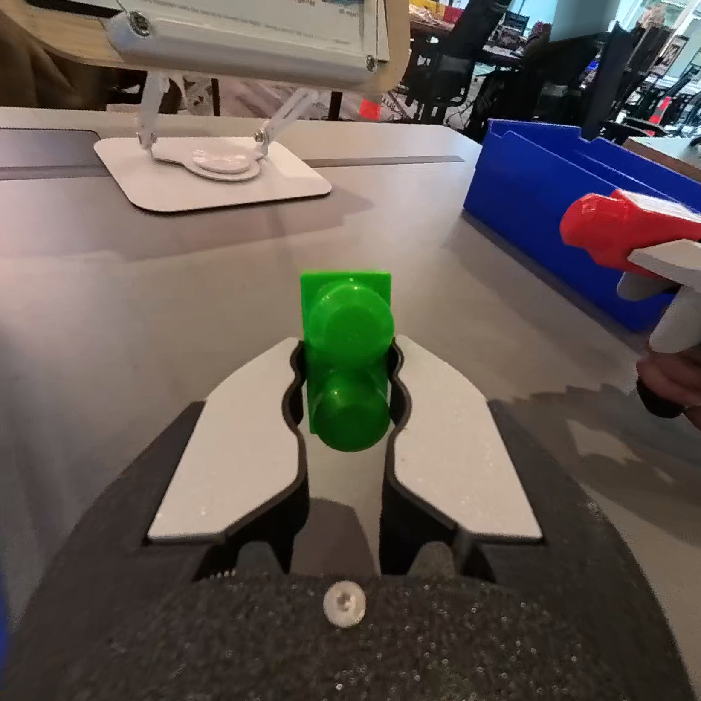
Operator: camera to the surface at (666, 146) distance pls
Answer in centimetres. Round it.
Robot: Approx. 145cm.
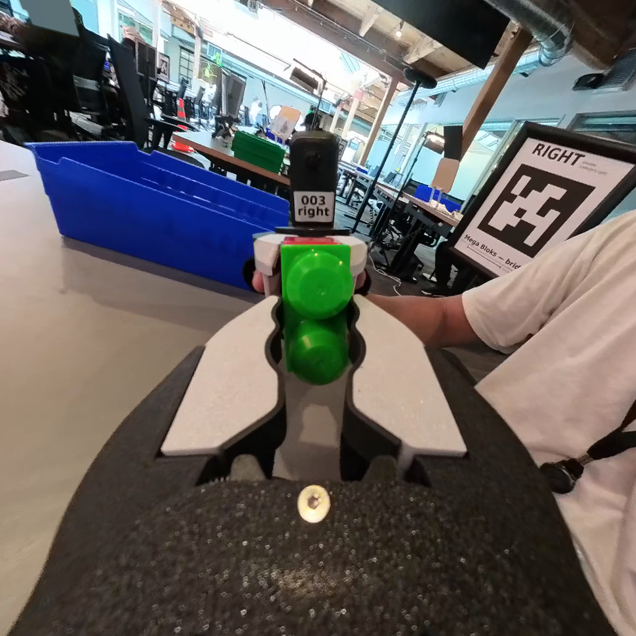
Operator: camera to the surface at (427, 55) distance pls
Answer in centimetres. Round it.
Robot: Approx. 488cm.
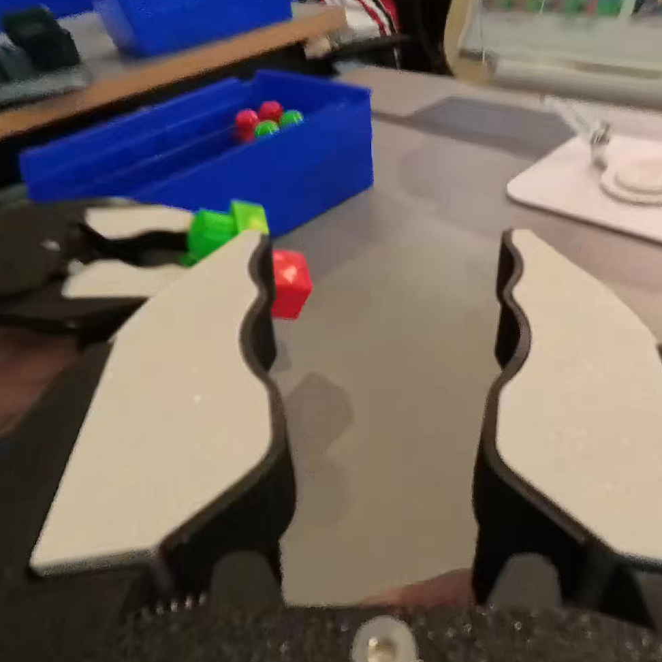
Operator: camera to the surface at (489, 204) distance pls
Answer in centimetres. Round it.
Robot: Approx. 50cm.
